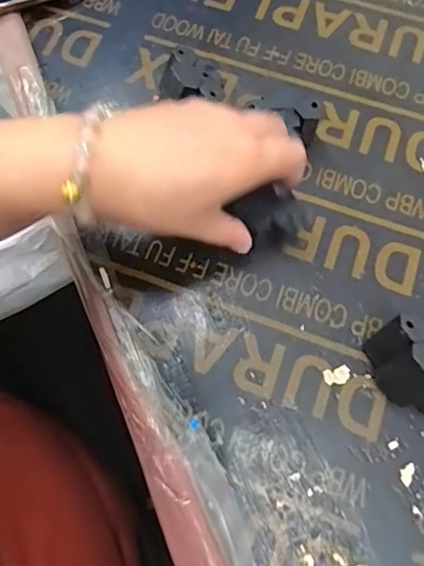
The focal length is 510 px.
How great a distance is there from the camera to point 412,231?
377 mm

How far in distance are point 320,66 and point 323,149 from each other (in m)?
0.079

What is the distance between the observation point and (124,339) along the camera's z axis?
361 millimetres

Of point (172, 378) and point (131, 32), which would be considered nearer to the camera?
point (172, 378)

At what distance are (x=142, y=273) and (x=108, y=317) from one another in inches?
1.52

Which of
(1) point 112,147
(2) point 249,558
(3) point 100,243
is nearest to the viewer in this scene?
(1) point 112,147

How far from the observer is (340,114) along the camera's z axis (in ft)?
1.312

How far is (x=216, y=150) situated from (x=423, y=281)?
0.189 m

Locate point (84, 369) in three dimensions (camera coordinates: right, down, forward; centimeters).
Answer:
(-11.8, 7.5, 48.6)

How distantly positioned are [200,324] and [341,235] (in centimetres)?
12.3

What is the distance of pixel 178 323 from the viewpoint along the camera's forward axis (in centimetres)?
36.2

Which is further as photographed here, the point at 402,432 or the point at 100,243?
the point at 100,243

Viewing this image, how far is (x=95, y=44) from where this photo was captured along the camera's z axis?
0.420 meters

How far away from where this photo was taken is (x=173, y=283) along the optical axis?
1.218ft

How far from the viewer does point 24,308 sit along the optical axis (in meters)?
0.567

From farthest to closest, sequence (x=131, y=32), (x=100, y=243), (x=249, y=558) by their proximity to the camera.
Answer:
(x=131, y=32) > (x=100, y=243) > (x=249, y=558)

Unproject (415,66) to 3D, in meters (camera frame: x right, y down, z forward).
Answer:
(0.171, -0.184, 0.413)

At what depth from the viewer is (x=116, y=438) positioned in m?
0.462

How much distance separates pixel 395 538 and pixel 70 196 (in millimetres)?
275

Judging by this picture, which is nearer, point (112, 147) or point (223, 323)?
point (112, 147)

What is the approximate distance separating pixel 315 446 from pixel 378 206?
0.572ft

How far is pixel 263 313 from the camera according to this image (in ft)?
1.193

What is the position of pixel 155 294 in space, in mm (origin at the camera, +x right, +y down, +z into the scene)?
(-41, 5, 369)
